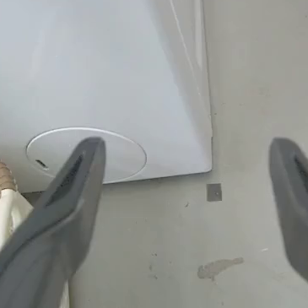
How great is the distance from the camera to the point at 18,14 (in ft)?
0.81

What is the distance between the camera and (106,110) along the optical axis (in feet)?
1.08

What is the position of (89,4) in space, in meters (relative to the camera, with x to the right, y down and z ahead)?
(-0.039, -0.088, 0.240)

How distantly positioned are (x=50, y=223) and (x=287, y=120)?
1.383 ft

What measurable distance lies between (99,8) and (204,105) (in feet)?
0.60

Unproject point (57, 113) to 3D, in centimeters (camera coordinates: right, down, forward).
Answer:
(-7.8, -3.3, 33.6)

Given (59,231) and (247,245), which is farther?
(247,245)

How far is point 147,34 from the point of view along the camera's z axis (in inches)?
10.19

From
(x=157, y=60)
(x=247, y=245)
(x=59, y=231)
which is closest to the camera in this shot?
(x=59, y=231)

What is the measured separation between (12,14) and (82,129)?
126 millimetres

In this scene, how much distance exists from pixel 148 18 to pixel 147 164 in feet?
0.61

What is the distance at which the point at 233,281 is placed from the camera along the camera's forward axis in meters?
0.40

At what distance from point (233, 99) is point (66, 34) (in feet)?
0.93

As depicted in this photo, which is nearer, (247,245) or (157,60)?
(157,60)

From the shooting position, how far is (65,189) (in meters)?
0.09

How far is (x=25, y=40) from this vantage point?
0.873 feet

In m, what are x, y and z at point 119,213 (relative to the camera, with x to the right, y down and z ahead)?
(-0.039, 0.065, 0.466)

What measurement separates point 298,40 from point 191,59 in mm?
222

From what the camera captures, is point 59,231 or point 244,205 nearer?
point 59,231

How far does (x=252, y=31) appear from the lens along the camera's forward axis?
1.783ft

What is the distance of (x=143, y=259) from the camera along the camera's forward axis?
0.43 m

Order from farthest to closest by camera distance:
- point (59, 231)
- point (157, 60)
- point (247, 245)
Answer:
point (247, 245), point (157, 60), point (59, 231)

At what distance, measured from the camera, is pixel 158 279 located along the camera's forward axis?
418 mm
